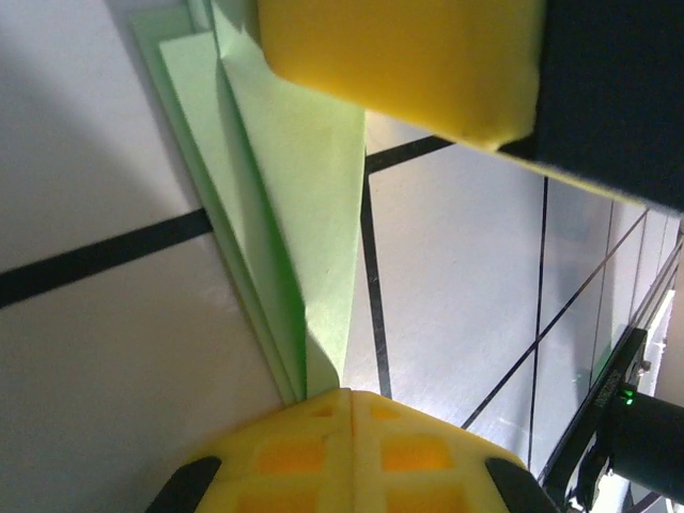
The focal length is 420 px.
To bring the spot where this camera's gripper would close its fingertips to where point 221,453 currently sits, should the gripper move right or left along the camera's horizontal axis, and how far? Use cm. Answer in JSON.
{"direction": "left", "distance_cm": 2.0}

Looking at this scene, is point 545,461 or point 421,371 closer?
point 421,371

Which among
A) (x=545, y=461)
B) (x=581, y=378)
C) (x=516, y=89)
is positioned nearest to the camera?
(x=516, y=89)

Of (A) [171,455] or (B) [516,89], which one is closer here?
(B) [516,89]

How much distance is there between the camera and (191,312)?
66 mm

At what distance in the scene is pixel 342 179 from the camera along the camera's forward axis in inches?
3.18

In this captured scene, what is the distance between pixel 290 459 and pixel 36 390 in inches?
1.48

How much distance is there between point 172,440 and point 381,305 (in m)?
0.052

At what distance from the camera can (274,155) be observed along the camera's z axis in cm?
6.9

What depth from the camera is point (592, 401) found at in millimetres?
292

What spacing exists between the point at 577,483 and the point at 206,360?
30.5 cm

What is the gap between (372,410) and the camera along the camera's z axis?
8.1 centimetres

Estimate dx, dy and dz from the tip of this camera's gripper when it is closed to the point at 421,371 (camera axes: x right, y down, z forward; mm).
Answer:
(22, -2, 26)

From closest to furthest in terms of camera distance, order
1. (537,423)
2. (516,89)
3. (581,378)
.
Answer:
(516,89) → (537,423) → (581,378)

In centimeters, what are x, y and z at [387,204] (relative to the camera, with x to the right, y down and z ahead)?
(1.1, -1.2, 9.5)

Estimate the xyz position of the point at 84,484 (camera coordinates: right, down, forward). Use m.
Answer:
(-0.036, 0.032, 0.059)

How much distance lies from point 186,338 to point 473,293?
0.312 ft

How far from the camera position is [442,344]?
126 millimetres

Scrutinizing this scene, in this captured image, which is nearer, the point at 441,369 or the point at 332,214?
the point at 332,214

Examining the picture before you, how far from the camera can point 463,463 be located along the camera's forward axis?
63 millimetres

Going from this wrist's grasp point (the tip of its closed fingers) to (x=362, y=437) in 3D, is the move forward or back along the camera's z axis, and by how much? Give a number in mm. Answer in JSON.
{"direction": "back", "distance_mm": 23}

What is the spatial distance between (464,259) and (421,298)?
2.2 centimetres

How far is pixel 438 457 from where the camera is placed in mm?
69

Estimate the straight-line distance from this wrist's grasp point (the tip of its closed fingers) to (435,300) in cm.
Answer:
4.1

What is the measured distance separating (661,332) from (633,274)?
260mm

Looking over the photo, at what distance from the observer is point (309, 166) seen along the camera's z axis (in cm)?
7.5

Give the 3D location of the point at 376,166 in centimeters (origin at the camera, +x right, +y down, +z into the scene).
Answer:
(0.8, -2.0, 9.0)
